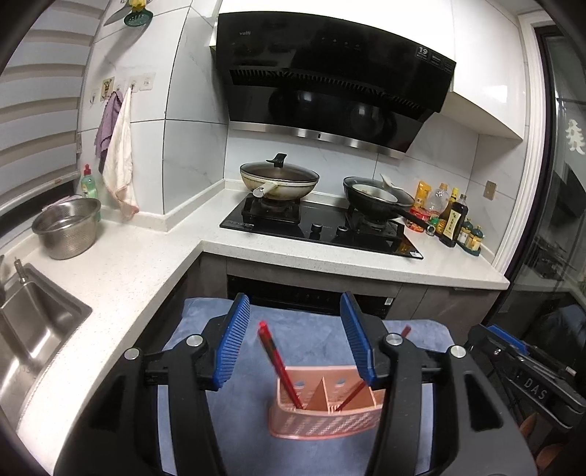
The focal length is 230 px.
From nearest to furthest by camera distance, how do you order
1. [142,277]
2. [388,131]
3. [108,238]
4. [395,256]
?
[142,277] < [108,238] < [395,256] < [388,131]

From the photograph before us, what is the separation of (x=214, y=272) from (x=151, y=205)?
1.008ft

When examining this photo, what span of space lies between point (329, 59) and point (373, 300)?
872mm

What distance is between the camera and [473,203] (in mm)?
1025

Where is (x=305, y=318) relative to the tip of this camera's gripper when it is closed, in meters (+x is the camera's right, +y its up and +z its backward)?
(0.028, -0.154, -0.376)

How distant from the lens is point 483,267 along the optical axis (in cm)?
78.3

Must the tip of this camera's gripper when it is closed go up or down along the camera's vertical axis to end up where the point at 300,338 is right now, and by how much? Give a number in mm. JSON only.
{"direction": "down", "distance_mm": 180}

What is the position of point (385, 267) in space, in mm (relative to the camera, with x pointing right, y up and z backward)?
(293, -94, -674)

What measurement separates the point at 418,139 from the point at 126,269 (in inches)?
54.06

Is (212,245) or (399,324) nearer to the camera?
(399,324)

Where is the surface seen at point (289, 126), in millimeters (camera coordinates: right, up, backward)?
(-18, 521, -962)

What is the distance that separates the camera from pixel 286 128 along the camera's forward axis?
3.209 ft

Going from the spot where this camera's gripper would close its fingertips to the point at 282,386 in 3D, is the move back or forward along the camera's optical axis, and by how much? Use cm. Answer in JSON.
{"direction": "forward", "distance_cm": 9.7}

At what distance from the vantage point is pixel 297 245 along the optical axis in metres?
0.72

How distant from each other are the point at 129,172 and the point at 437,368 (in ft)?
2.59

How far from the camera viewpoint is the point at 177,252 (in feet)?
1.85

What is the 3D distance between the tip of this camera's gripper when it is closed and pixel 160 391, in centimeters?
35.7

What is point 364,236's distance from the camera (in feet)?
2.79

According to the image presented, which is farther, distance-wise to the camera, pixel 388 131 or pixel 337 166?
pixel 337 166

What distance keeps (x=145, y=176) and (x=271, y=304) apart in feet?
1.97

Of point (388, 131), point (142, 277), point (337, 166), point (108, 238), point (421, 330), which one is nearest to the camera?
point (142, 277)

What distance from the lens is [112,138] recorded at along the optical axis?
477 mm

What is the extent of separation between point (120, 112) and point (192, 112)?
10.42 inches

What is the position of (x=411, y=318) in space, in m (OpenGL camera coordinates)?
(0.473, -0.321, -0.773)

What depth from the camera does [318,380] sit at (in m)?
0.26

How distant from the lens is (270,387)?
0.34 metres

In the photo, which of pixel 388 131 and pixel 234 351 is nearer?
pixel 234 351
